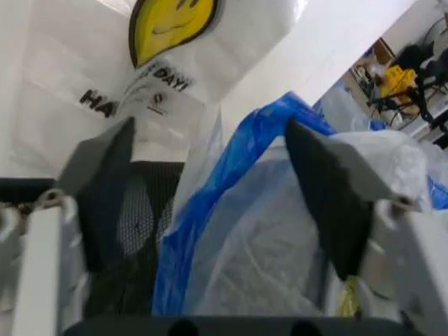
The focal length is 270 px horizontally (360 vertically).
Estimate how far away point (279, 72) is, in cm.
53.5
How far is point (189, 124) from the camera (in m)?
0.463
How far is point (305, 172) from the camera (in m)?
0.117
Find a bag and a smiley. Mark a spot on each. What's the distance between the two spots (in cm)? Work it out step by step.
Bag: pixel (152, 20), depth ≈ 25.8 cm
Smiley: pixel (174, 11), depth ≈ 27.9 cm
Offset across the image ≈ 2.5 cm
Depth offset = 27.9 - 25.8 = 2.1 cm
Straight-line distance = sqrt(offset across the image^2 + depth offset^2) = sqrt(2.5^2 + 2.1^2) = 3.3 cm
